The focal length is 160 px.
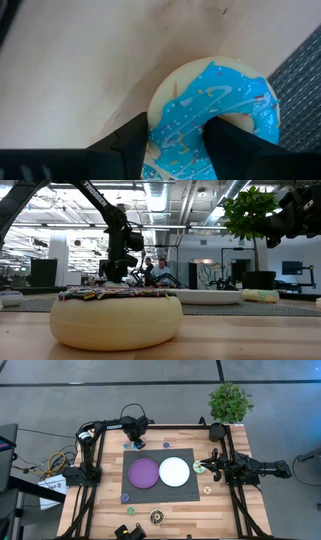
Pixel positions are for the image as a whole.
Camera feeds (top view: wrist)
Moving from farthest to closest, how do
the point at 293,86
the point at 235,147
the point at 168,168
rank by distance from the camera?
1. the point at 293,86
2. the point at 168,168
3. the point at 235,147

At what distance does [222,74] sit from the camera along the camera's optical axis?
80mm

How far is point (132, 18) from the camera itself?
0.107 meters

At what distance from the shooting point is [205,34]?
0.109 metres

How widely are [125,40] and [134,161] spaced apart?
0.078 meters

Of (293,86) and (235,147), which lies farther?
(293,86)

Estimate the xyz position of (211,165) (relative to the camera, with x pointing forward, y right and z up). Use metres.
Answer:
(0.095, 0.029, -0.043)

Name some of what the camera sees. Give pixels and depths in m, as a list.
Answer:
- cyan-iced donut [220, 95]: 0.082 m

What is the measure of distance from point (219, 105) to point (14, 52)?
0.145 m

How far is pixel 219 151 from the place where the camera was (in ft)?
0.258

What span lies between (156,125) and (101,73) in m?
0.061

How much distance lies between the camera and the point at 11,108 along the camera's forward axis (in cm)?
13.2

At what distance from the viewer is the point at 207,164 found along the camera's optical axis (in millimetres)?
94

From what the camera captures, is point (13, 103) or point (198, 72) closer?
point (198, 72)

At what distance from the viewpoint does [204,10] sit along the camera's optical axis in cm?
10.4

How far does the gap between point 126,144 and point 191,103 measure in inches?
1.49

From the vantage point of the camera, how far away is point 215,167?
0.084 meters

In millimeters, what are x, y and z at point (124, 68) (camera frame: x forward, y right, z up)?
(118, -27, 17)
